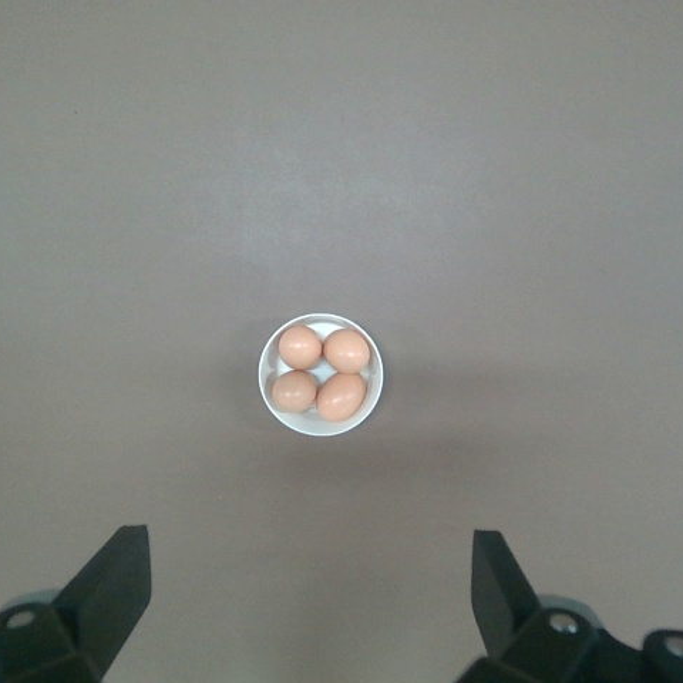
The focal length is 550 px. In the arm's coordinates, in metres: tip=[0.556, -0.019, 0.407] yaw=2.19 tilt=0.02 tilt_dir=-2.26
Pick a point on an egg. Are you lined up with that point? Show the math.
Egg: pixel (340, 397)
Going straight down, the gripper lands at: (339, 369)
Gap right in the picture ~ 0.001 m
Gap up in the picture ~ -0.028 m
Picture right, in the arm's axes = (cos(yaw), sin(yaw)) = (cos(2.19), sin(2.19)) = (-0.580, 0.814)
Picture up, in the arm's axes = (-sin(yaw), cos(yaw)) = (-0.814, -0.580)
Move = gap right * picture right + gap up * picture up = 0.001 * (-0.580, 0.814) + (-0.028) * (-0.814, -0.580) = (0.022, 0.017) m
New position = tip + move = (0.556, -0.019) + (0.022, 0.017) = (0.578, -0.002) m
Distance to move = sqrt(0.022**2 + 0.017**2) = 0.028 m
Lined up (within 0.02 m)? 0.028 >= 0.02, so no
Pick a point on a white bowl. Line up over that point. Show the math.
White bowl: pixel (309, 423)
Going straight down, the gripper lands at: (339, 369)
Gap right in the picture ~ -0.030 m
Gap up in the picture ~ -0.054 m
Picture right, in the arm's axes = (cos(yaw), sin(yaw)) = (cos(2.19), sin(2.19)) = (-0.580, 0.814)
Picture up, in the arm's axes = (-sin(yaw), cos(yaw)) = (-0.814, -0.580)
Move = gap right * picture right + gap up * picture up = -0.030 * (-0.580, 0.814) + (-0.054) * (-0.814, -0.580) = (0.061, 0.007) m
New position = tip + move = (0.556, -0.019) + (0.061, 0.007) = (0.617, -0.012) m
Distance to move = sqrt(0.061**2 + 0.007**2) = 0.061 m
Lined up to begin with (within 0.02 m)? 0.061 >= 0.02, so no
